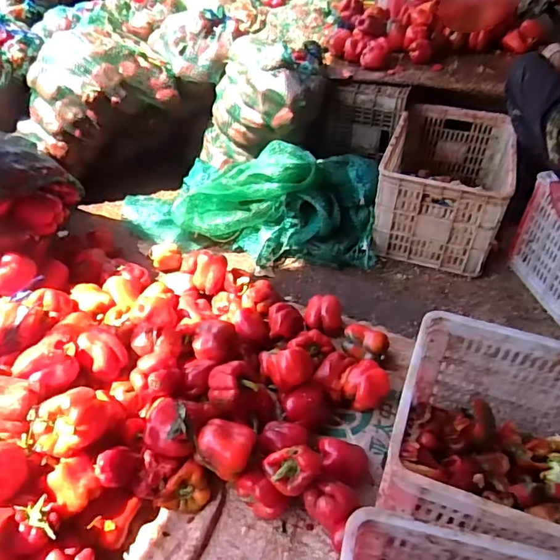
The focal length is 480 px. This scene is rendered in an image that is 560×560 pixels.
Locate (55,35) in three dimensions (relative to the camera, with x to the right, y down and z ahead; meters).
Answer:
(-0.740, -0.805, 1.588)

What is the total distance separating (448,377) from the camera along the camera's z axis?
980 mm

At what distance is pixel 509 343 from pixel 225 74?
1.285 metres

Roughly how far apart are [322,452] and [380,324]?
44.2 cm

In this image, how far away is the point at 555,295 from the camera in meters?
1.265

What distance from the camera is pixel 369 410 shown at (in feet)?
3.471

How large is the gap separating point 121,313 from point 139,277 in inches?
7.46

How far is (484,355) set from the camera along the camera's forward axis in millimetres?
918

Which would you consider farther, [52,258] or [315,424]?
[52,258]

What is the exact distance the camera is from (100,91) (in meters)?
1.487

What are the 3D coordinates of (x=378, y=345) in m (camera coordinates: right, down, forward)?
(0.227, 0.151, 1.106)

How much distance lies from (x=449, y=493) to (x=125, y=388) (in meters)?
0.627

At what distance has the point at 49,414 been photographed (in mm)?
801

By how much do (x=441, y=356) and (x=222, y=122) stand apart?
1.116 metres

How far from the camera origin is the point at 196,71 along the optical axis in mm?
1675

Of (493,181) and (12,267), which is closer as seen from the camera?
(12,267)

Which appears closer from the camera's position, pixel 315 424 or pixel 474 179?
pixel 315 424

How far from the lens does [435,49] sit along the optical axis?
174.7 centimetres

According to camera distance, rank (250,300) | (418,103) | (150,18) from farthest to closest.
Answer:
(150,18) → (418,103) → (250,300)

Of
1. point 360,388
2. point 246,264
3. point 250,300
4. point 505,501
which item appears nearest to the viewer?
point 505,501

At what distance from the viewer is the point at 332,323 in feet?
3.784

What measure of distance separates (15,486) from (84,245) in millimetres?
774

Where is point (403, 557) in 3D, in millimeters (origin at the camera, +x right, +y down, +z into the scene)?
(171, 383, 667)
